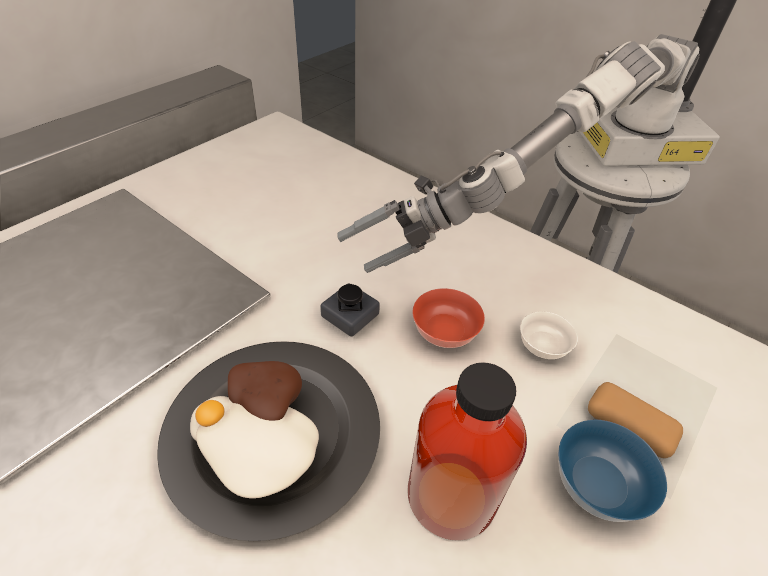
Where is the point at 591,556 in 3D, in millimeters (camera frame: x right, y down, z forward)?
(302, 391, 736)

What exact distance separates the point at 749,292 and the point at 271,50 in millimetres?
2222

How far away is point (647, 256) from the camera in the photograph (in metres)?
2.34

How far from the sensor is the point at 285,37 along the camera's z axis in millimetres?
2057

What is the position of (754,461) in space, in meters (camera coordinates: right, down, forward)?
(0.625, 0.293, 0.853)

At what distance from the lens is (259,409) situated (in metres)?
0.79

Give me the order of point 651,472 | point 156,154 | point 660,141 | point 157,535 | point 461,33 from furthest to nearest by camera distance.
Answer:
point 461,33
point 156,154
point 660,141
point 651,472
point 157,535

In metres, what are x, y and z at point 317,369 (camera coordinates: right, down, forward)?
(-0.122, 0.150, 0.929)

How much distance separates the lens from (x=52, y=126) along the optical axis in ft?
4.43

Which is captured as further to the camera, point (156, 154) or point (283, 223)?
point (156, 154)

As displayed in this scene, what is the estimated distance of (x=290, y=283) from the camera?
1.10 m

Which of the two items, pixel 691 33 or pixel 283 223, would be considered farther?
pixel 691 33

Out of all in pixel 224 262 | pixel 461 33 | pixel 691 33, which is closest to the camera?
pixel 224 262

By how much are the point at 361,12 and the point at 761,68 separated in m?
1.82

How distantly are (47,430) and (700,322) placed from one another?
125.7 cm

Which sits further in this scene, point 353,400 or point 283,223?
point 283,223

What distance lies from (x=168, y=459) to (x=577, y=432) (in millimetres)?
658

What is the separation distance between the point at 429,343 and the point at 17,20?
1.40m

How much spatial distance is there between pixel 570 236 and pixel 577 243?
4.9 centimetres

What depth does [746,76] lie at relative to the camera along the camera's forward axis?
1.75 m

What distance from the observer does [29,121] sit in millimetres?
1489

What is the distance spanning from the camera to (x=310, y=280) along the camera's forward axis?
43.88 inches

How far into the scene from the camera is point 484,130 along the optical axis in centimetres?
254.7
